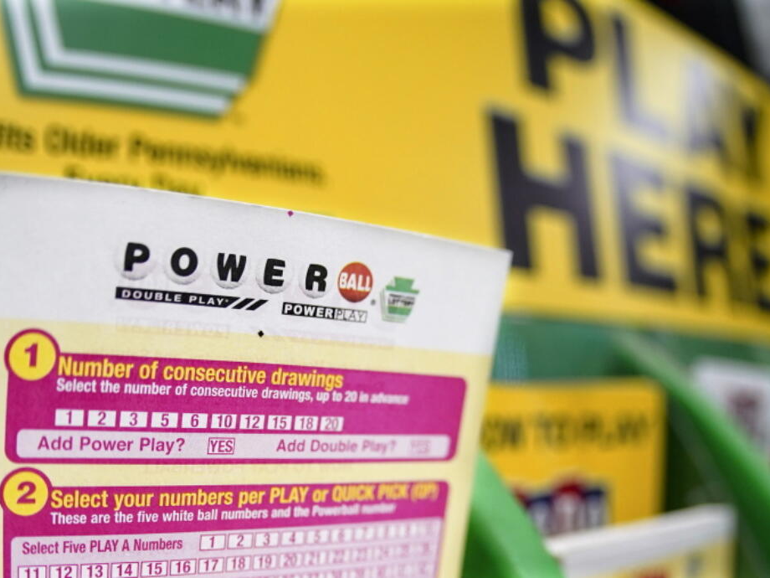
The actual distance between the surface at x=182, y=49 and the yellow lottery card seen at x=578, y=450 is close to 21.1 centimetres.
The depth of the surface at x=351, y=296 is 31.7 centimetres.
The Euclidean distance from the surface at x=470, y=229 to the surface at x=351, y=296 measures 25.1 centimetres.
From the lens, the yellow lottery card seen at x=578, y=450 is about 52.1 centimetres away.
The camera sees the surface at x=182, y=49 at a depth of 47.8 centimetres.
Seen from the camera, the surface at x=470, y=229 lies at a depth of 56.3 centimetres.
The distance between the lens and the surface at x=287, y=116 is 50.5 centimetres.
